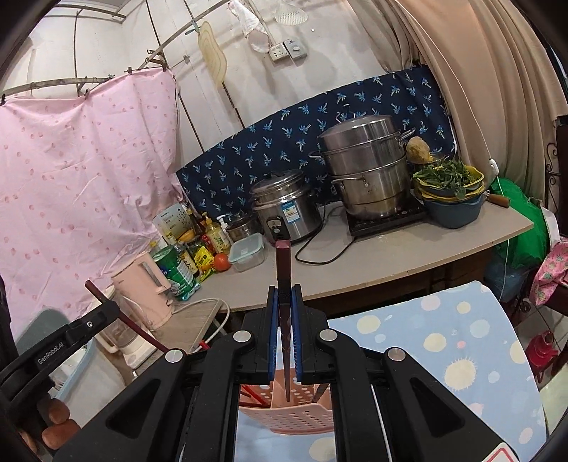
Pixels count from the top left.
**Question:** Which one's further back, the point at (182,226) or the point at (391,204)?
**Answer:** The point at (182,226).

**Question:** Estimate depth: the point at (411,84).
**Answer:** Maybe 26.8 inches.

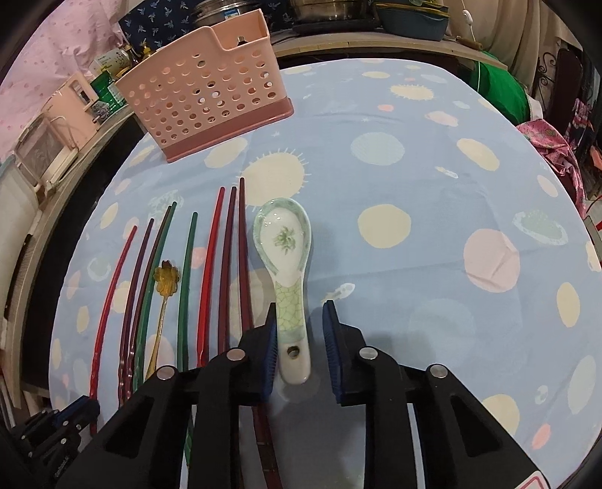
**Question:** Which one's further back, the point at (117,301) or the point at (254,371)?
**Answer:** The point at (117,301).

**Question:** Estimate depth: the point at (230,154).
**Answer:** Maybe 9.0 inches.

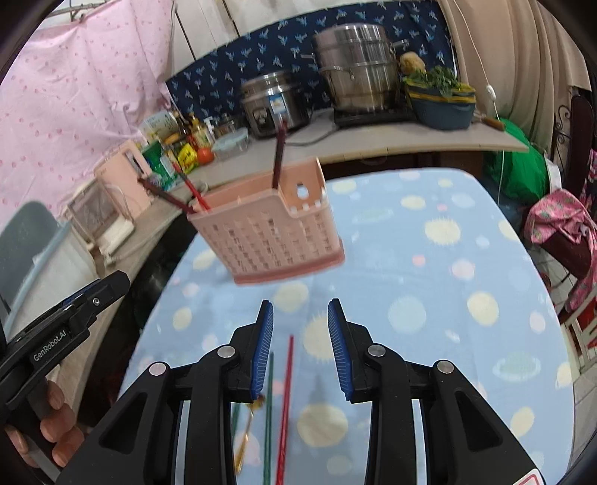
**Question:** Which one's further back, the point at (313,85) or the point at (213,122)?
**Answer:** The point at (213,122).

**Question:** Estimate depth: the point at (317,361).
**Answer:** Maybe 9.7 inches.

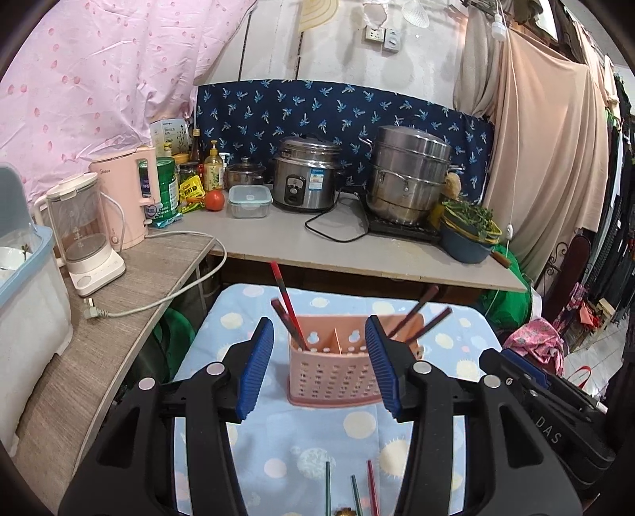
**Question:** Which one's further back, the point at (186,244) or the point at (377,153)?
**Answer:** The point at (377,153).

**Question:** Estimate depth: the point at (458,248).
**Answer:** Maybe 28.8 inches.

